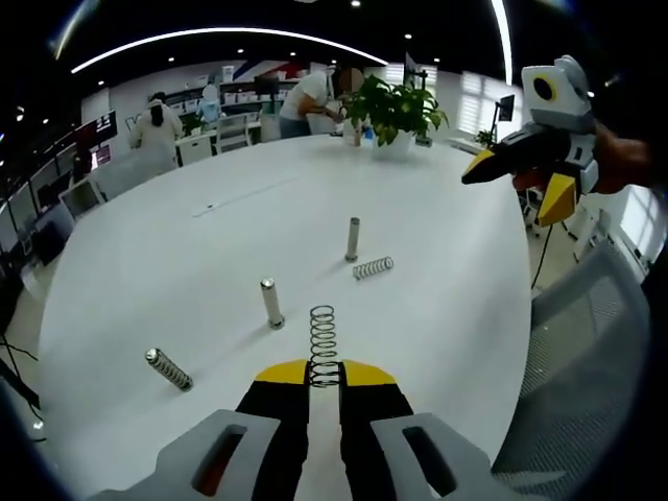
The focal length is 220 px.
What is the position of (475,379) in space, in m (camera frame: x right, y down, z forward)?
(0.141, 0.114, 0.154)

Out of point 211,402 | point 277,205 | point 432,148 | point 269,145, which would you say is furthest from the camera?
point 432,148

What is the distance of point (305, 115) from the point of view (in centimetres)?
134.6

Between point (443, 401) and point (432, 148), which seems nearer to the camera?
point (443, 401)

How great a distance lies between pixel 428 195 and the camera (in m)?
0.49

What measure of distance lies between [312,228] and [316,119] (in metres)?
1.37

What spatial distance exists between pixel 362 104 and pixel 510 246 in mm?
636

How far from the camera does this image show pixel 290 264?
0.28m

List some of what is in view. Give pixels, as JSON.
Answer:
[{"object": "spring", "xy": [323, 339]}]

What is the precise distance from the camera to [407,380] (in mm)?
164

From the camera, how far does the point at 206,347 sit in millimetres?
181

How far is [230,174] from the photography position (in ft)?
1.93

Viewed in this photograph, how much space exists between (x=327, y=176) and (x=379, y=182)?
0.449ft

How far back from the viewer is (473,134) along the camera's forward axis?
12.131ft

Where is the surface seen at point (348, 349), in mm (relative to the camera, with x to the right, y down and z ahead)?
(18, 81, 190)

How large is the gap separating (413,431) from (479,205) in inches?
24.01

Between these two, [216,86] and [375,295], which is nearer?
[375,295]

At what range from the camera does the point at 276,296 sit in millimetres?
183
